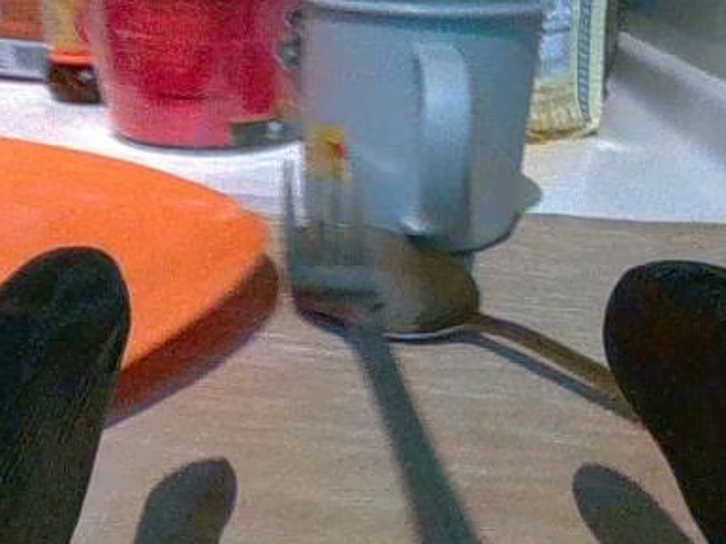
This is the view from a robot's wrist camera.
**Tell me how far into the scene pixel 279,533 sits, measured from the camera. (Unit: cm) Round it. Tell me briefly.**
Estimated at 13 cm.

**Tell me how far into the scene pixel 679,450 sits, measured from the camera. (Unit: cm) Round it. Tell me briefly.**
Estimated at 9 cm.

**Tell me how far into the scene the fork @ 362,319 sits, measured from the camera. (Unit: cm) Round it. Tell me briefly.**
Estimated at 19 cm.

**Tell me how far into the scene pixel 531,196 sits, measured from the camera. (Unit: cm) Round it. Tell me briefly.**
Estimated at 31 cm.

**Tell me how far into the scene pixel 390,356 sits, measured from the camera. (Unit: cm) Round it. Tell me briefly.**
Estimated at 19 cm.

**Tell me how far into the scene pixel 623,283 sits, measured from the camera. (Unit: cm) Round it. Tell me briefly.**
Estimated at 10 cm.

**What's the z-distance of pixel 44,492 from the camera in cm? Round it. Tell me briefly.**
7 cm from the camera.

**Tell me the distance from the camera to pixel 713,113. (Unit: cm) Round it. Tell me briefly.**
36 cm or so.

